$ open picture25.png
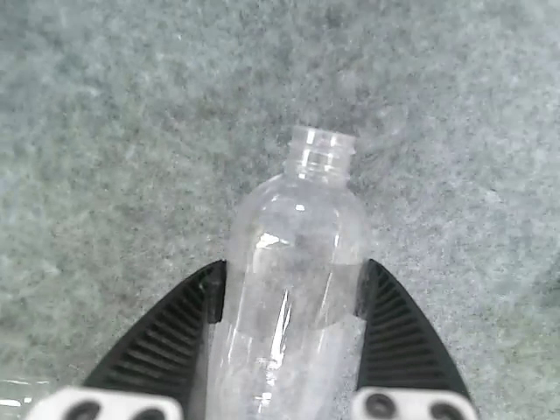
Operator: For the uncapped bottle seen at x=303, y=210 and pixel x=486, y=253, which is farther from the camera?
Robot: Pixel x=486, y=253 lies farther out.
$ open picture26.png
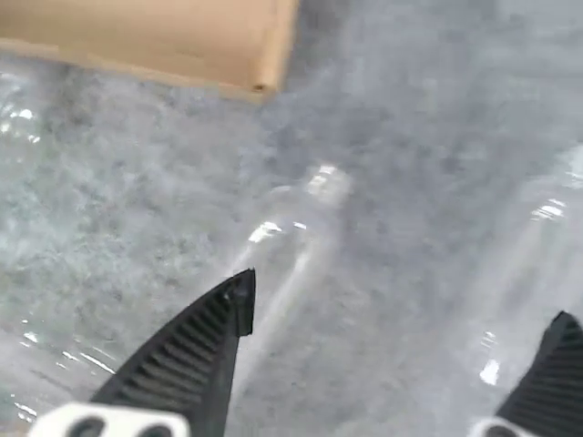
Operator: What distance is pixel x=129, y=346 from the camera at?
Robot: 196 millimeters from the camera.
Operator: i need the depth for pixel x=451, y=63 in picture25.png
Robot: Pixel x=451, y=63 in picture25.png sits about 160 millimeters away.
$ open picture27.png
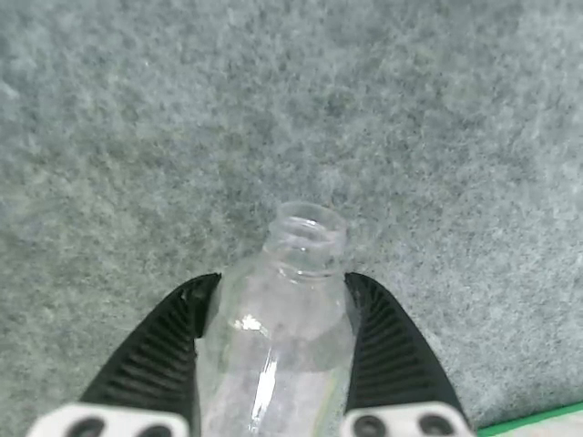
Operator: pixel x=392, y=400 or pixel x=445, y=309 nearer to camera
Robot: It looks like pixel x=392, y=400 is nearer.
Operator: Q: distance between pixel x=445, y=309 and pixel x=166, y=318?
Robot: 110 millimeters
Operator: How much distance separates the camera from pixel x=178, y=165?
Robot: Its depth is about 125 millimeters.
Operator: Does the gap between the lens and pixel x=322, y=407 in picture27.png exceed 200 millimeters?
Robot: No
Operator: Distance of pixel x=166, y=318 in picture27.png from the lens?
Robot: About 105 millimeters from the camera.
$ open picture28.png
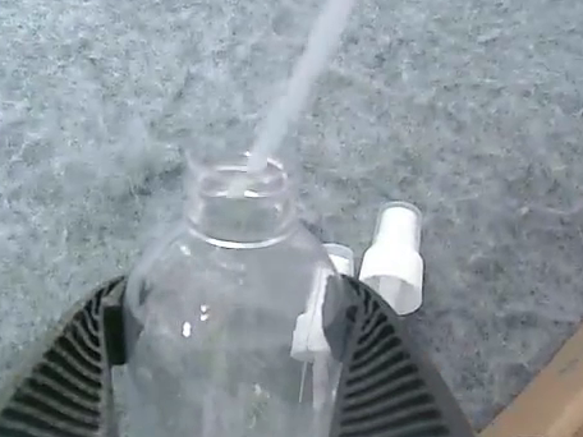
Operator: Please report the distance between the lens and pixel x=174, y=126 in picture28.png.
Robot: 252 millimeters from the camera.
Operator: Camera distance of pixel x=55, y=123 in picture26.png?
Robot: Close to 171 millimeters.
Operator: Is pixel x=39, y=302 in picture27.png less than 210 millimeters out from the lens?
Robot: Yes
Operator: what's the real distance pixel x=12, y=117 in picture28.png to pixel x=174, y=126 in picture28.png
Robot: Around 71 millimeters, point to point.
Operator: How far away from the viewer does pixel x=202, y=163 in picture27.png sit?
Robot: 126 millimeters, roughly.
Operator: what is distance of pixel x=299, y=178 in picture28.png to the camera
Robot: About 249 millimeters.
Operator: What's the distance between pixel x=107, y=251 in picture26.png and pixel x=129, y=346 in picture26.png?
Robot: Approximately 48 millimeters.
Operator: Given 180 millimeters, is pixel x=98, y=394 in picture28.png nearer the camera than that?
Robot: Yes
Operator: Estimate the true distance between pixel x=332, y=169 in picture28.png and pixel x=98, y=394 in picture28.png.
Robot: About 175 millimeters.
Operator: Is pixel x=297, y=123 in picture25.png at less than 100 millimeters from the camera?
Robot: No
